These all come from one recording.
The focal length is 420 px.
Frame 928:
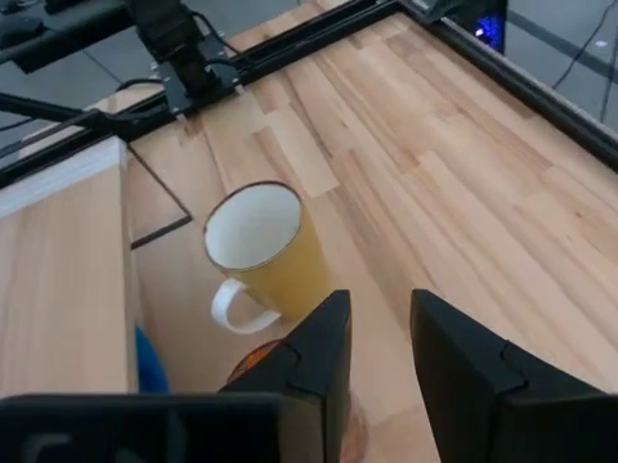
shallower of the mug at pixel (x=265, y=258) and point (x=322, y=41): The mug at pixel (x=265, y=258).
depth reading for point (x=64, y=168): 45.1 centimetres.
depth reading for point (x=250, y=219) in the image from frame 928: 38.3 centimetres.
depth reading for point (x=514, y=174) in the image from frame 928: 45.1 centimetres.
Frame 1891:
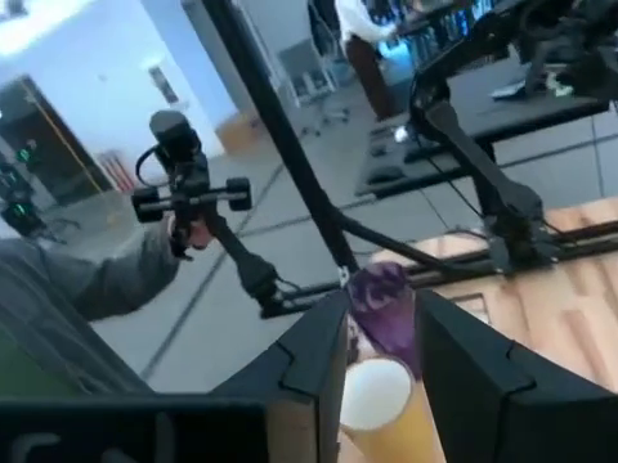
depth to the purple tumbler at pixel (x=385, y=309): 50.8 centimetres.
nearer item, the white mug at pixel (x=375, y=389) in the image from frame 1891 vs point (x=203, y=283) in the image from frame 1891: The white mug at pixel (x=375, y=389) in the image from frame 1891.
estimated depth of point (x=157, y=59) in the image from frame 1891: 555.7 centimetres.
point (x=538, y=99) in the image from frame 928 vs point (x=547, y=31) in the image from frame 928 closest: Point (x=538, y=99) in the image from frame 928.
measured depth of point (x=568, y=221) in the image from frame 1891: 88.0 centimetres.
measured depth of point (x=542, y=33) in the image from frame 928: 192.0 centimetres.
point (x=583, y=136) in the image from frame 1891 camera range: 264.4 centimetres.
